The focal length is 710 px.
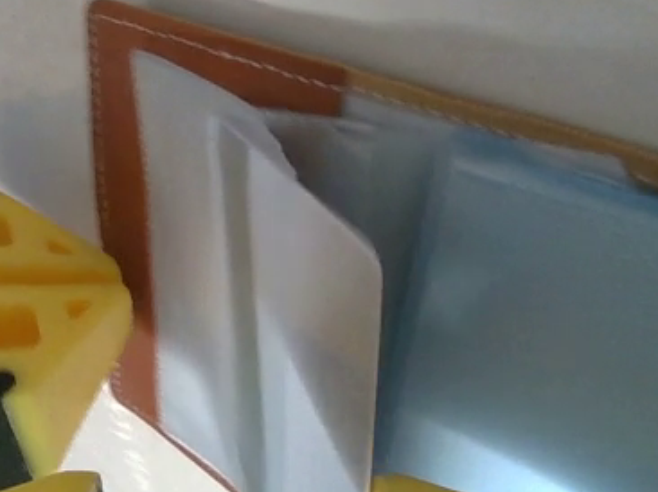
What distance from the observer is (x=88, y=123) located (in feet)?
0.50

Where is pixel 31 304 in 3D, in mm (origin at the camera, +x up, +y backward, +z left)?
(-11, -127, 56)

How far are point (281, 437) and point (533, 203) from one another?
0.06m

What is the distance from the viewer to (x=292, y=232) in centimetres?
10.9

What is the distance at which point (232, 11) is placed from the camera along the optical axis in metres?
0.12

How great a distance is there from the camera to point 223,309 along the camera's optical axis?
13.3 cm

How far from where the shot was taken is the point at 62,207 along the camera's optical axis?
174 millimetres

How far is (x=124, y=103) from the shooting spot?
0.14 metres

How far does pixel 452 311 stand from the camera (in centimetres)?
11.3

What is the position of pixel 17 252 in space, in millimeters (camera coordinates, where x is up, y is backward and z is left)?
(-1, -135, 63)

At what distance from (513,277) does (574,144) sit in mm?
21

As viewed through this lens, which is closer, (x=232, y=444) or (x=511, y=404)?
(x=511, y=404)

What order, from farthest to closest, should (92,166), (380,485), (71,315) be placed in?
(92,166) > (71,315) > (380,485)

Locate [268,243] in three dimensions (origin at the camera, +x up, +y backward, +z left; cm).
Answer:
(0.0, -11.4, 1.0)

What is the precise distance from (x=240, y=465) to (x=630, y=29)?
0.356 feet

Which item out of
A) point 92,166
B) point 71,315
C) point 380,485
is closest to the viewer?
point 380,485

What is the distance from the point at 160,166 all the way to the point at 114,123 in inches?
0.68

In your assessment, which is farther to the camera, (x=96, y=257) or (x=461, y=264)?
(x=96, y=257)

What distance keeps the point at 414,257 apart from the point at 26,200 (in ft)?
0.39

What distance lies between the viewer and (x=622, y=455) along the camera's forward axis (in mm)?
103

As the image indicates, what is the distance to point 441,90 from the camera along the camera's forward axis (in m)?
0.10

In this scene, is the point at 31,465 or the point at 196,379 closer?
the point at 31,465

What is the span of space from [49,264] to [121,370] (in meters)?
0.05
